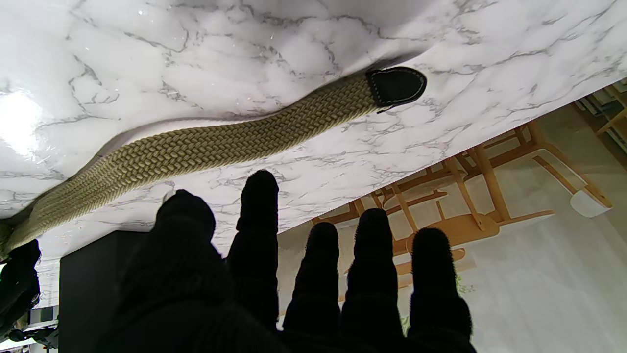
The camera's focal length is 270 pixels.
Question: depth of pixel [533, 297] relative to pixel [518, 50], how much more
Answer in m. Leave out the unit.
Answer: 0.251

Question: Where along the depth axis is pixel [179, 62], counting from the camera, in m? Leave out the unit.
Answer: 0.147

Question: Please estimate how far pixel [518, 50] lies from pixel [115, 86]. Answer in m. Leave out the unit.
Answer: 0.292

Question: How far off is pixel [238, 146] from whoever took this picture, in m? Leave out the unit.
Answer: 0.205

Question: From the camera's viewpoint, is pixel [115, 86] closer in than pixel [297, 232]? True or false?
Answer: True

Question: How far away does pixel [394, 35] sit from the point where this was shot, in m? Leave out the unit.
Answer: 0.169

